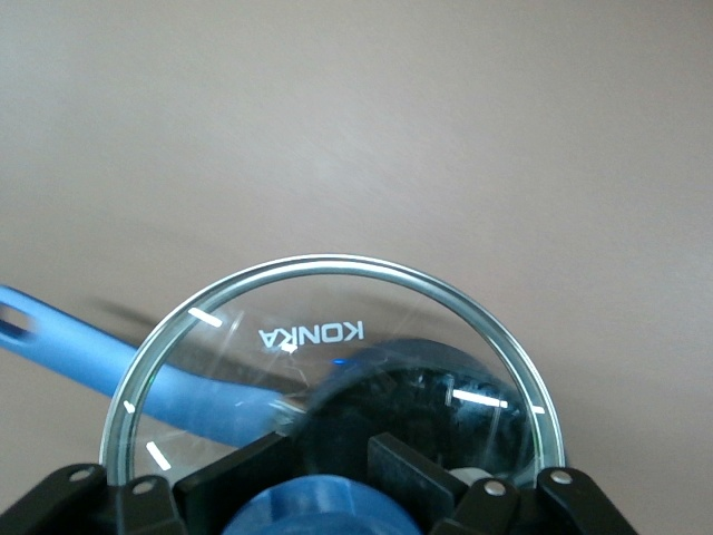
**Question:** Work out which of the spot at (325, 427) and the spot at (655, 135) is closer to the camera.
**Answer:** the spot at (325, 427)

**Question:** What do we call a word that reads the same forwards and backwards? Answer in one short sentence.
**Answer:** It is called a palindrome.

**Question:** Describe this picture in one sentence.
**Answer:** A black gripper is at the blue knob of a clear glass lid marked KONKA, with a dark pan and its blue handle behind it on a plain beige surface.

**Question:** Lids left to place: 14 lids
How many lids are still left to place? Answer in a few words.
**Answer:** 14 lids

**Question:** Can you tell if the handle seen at (66, 339) is more than 20 cm away from the camera? True or false?
**Answer:** true

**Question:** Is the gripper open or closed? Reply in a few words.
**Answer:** Partly open, around the knob

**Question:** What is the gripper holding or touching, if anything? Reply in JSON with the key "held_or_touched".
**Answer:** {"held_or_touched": "clear glass lid with a blue knob"}

**Question:** Quick one: the lid seen at (335, 334) nearer the lens than the spot at (117, 78)? True or false?
**Answer:** true

